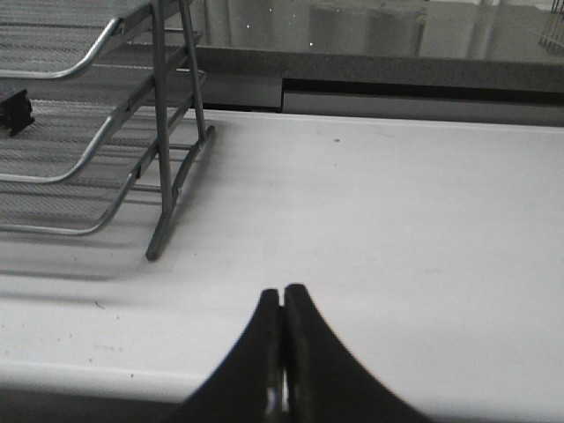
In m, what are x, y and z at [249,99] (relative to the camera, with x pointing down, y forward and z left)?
(-0.158, 0.670, 0.046)

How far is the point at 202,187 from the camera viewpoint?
48.7 cm

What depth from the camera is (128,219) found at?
0.43 m

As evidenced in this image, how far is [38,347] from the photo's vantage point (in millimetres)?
302

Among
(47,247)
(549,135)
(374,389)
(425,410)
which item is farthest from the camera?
(549,135)

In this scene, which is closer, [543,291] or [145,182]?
[543,291]

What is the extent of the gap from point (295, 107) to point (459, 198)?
294 mm

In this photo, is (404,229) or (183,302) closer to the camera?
(183,302)

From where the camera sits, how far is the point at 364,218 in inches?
17.55

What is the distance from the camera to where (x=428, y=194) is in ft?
1.60

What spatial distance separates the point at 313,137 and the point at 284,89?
102mm

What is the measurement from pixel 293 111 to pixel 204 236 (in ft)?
1.08

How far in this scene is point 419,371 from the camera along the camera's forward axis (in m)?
0.29

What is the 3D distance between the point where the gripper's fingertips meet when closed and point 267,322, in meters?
0.03

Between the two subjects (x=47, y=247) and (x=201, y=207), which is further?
(x=201, y=207)

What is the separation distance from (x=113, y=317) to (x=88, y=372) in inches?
1.79

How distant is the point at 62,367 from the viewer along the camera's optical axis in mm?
291

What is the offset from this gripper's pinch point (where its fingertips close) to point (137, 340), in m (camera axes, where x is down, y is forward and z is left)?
(0.067, 0.193, 0.103)

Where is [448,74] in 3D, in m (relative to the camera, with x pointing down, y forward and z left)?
(-0.178, 0.615, -0.238)

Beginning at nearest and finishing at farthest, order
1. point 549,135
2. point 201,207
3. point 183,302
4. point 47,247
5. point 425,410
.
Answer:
1. point 425,410
2. point 183,302
3. point 47,247
4. point 201,207
5. point 549,135

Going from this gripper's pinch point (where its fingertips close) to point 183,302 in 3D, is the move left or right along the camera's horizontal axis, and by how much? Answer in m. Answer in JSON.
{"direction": "left", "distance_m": 0.078}

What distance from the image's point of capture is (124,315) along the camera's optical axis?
327 millimetres

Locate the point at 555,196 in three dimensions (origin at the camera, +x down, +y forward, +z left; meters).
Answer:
(-0.006, 0.497, -0.313)

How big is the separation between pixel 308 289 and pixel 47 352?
194 mm

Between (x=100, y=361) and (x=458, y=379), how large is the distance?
9.41 inches

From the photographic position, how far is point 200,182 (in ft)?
1.63

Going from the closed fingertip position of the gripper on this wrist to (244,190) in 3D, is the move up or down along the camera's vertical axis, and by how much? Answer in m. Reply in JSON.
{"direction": "up", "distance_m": 0.044}
